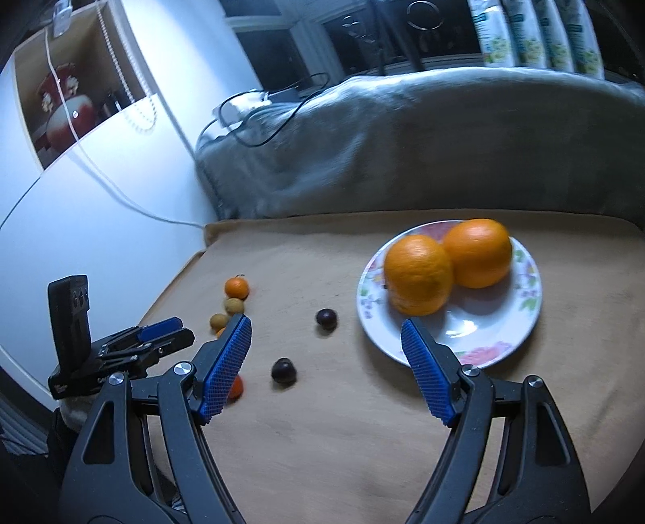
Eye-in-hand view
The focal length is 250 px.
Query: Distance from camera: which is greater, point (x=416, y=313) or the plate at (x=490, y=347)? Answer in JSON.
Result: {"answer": "point (x=416, y=313)"}
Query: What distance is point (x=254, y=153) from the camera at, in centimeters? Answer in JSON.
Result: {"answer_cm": 38.1}
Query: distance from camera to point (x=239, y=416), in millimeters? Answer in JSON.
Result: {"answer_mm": 207}
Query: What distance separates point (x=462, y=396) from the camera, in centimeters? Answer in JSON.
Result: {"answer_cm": 6.0}
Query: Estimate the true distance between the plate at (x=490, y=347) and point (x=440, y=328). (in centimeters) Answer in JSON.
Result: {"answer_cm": 5.7}
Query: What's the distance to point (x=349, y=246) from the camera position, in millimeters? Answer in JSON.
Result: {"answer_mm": 346}
